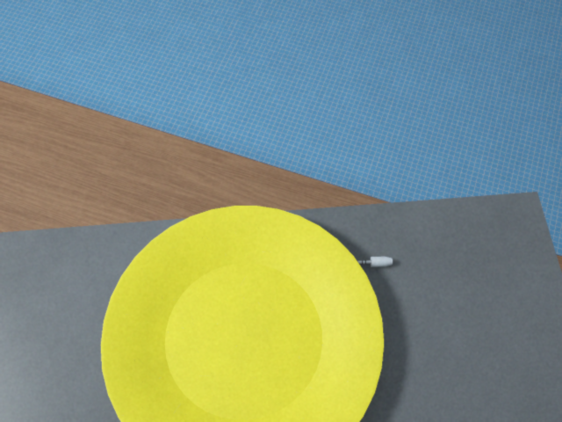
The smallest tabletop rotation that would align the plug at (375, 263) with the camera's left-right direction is 2 degrees.
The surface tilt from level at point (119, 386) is 22 degrees.
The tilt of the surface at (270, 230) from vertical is 68 degrees.
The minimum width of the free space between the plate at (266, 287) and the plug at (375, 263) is 1.7 centimetres.
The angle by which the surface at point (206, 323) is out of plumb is 90 degrees.
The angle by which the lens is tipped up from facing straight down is 26 degrees.
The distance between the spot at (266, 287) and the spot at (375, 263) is 11.0 centimetres.
